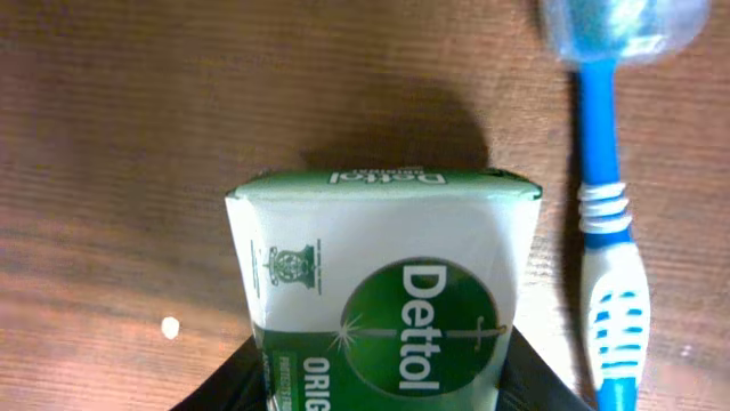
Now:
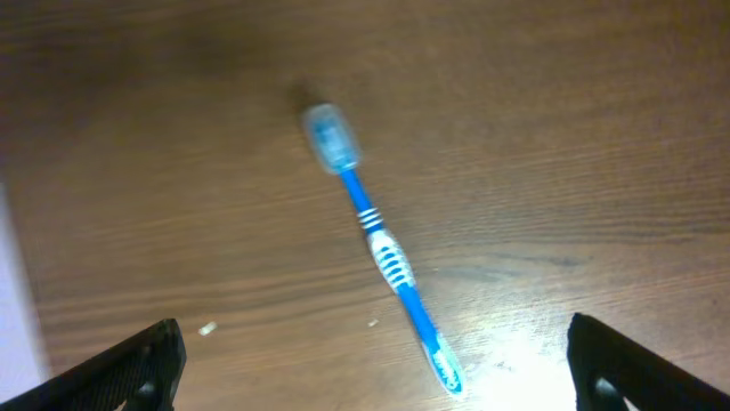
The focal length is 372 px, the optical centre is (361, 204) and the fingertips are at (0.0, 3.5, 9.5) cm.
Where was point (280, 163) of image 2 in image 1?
out of view
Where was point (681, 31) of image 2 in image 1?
out of view
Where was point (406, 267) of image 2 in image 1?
[645, 346]
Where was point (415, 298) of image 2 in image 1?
[629, 406]
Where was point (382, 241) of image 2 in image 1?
[627, 276]
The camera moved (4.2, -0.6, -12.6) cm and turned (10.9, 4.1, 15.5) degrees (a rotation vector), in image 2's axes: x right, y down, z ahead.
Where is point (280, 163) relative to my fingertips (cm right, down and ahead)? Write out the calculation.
In image 1: out of view, so can't triangulate
Depth ≈ 21.1 cm
Right of the camera = (x - centre x) × depth / focal length = (280 - 361) × 21.1 / 372 = -4.6 cm
Down from the camera = (y - centre y) × depth / focal length = (163 - 204) × 21.1 / 372 = -2.3 cm
Offset = (right, down, depth) - fingertips = (-4.6, -2.3, 21.1) - (0.0, 3.5, 9.5) = (-4.6, -5.8, 11.6) cm
Would closing now pinch that exact spot? no
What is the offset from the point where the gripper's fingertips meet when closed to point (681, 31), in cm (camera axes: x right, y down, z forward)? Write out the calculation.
In image 1: out of view, so can't triangulate
Depth ≈ 21.7 cm
Right of the camera ≈ 18.9 cm
Down from the camera ≈ -10.2 cm
Offset = (right, down, depth) - fingertips = (18.9, -10.2, 21.7) - (0.0, 3.5, 9.5) = (18.9, -13.7, 12.2) cm
Would closing now pinch that exact spot? no
